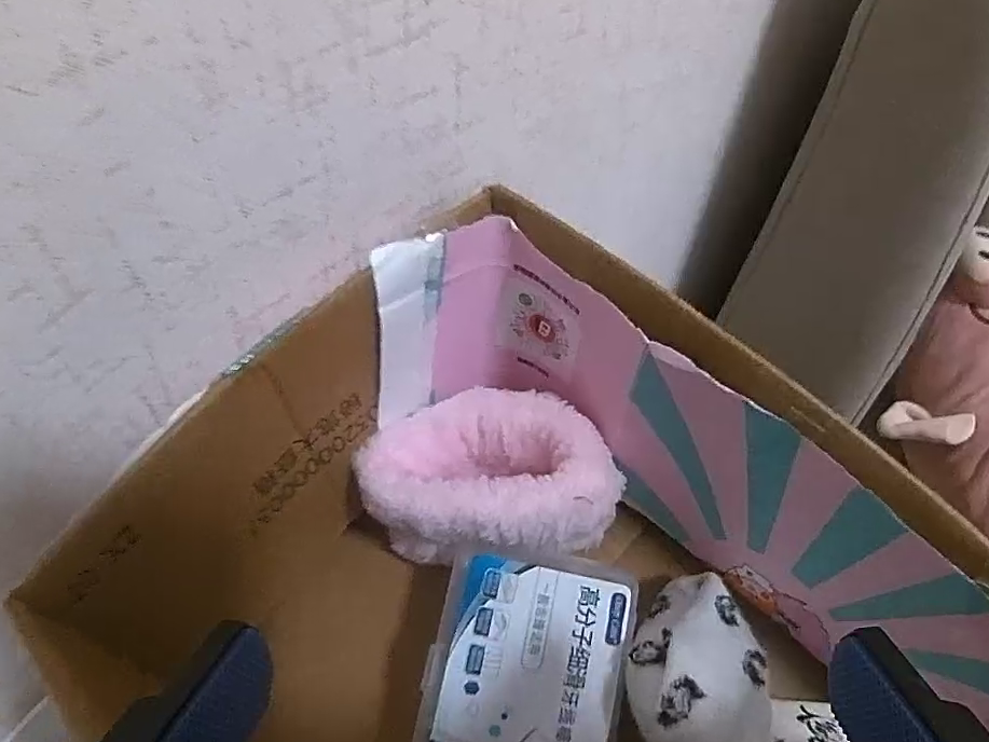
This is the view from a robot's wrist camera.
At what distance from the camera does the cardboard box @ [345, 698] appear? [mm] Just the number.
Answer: 192
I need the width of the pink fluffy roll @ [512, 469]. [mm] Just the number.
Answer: 48
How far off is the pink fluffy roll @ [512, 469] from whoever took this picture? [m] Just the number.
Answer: 0.196
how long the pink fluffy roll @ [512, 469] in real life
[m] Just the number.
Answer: 0.073
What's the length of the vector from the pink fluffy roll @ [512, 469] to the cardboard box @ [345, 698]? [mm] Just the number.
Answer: 90
